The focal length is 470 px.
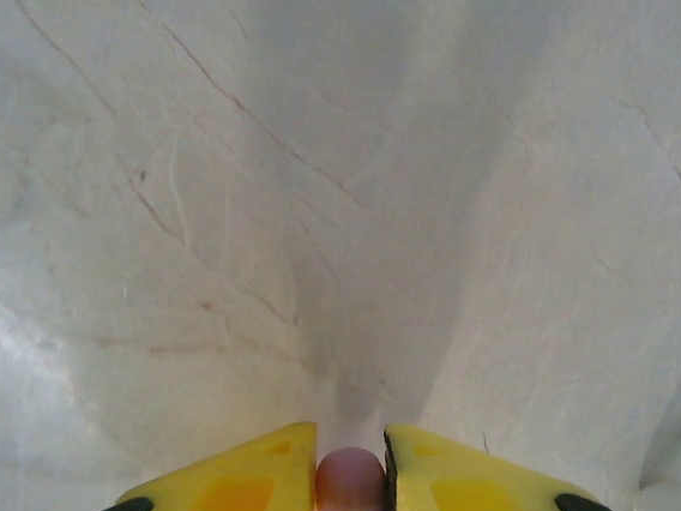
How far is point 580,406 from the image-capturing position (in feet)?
0.381

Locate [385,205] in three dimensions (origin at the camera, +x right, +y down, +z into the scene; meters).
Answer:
(0.009, -0.009, 0.091)

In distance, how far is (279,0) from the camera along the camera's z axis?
0.256 feet

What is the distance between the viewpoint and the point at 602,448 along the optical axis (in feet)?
0.399

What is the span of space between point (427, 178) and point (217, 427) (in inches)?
2.51

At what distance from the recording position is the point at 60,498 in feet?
0.282

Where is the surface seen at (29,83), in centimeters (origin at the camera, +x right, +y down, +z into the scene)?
(-4.7, -2.6, 7.1)

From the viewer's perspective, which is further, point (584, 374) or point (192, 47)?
point (584, 374)

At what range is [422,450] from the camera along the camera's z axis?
0.076 metres

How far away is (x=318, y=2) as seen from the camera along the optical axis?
3.14 inches

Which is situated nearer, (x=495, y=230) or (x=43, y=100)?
(x=43, y=100)

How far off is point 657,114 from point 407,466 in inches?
3.64

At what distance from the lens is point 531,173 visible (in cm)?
9.8

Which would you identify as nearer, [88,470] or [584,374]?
[88,470]

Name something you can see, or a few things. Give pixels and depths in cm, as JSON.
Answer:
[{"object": "pinkish earbud", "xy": [351, 503], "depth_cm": 8.4}]

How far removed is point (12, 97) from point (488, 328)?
0.096 m

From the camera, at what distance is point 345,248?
0.090 m

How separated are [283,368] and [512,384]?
5.5 centimetres
